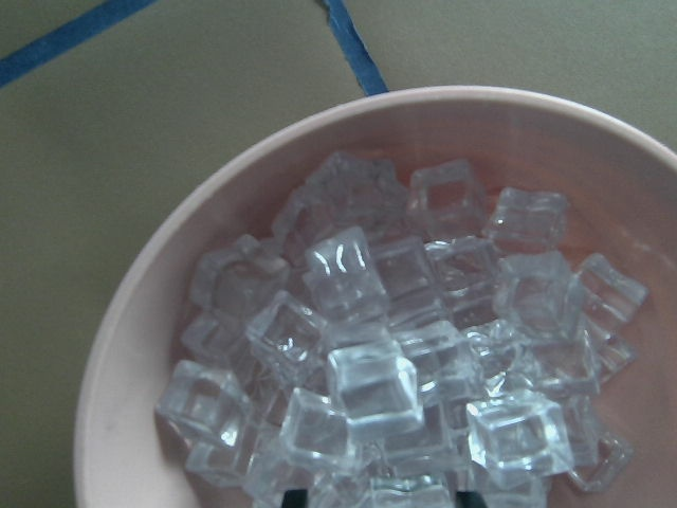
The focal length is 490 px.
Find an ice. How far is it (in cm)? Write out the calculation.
Location: (527, 221)
Opposite edges: (490, 217), (565, 226)
Size in the image = √((565 - 490)² + (226 - 217)²) = 76 px
Real size ≈ 2.7 cm
Distance from the camera = focal length × real size / size in the image = 490 × 2.7 / 76 = 17.4 cm
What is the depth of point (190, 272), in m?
0.15
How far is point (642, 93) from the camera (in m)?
0.22
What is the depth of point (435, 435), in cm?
16.7
